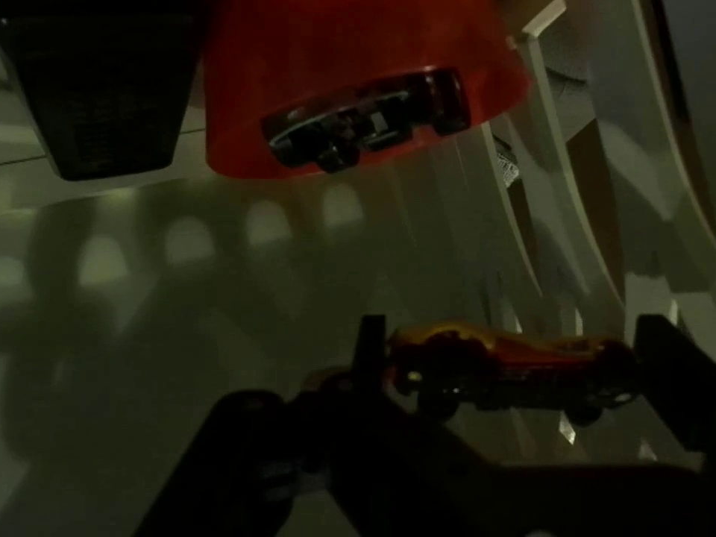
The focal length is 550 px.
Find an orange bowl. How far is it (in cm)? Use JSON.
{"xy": [349, 37], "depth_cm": 14.9}
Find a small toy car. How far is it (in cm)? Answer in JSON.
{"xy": [512, 373], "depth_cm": 14.4}
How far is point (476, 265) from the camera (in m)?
0.33
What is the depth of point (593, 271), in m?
0.23
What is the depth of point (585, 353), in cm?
15.0
